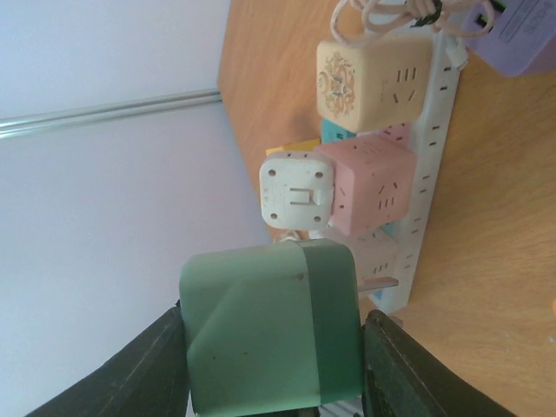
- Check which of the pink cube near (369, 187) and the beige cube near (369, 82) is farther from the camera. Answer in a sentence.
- Of the pink cube near (369, 187) and the beige cube near (369, 82), the one with the larger depth is the pink cube.
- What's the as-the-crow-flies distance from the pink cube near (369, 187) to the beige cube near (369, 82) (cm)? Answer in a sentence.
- The real-world distance between the pink cube near (369, 187) and the beige cube near (369, 82) is approximately 7.6 centimeters.
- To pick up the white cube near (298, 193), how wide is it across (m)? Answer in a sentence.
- From the image, the width of the white cube near (298, 193) is estimated at 0.058 meters.
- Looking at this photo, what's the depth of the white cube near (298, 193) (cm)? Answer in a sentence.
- From where the picture was taken, the white cube near (298, 193) is about 26.7 centimeters away.
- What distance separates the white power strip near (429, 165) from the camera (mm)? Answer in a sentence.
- The white power strip near (429, 165) is at a depth of 270 millimeters.
